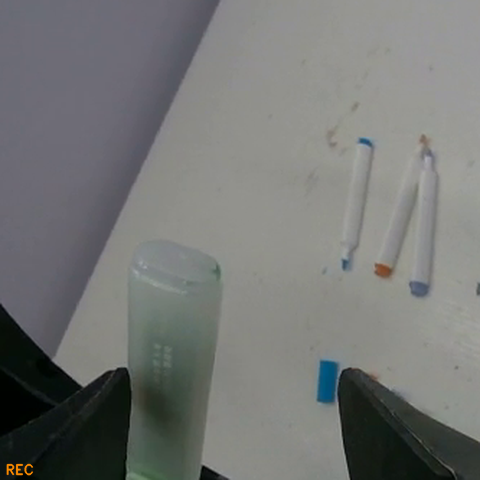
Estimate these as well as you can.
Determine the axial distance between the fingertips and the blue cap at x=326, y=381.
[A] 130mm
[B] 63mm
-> A
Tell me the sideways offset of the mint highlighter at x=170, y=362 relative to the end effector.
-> Left by 15mm.
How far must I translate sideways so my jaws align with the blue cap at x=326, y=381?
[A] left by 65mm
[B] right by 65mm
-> B
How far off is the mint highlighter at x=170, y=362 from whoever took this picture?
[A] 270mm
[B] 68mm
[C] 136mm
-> C
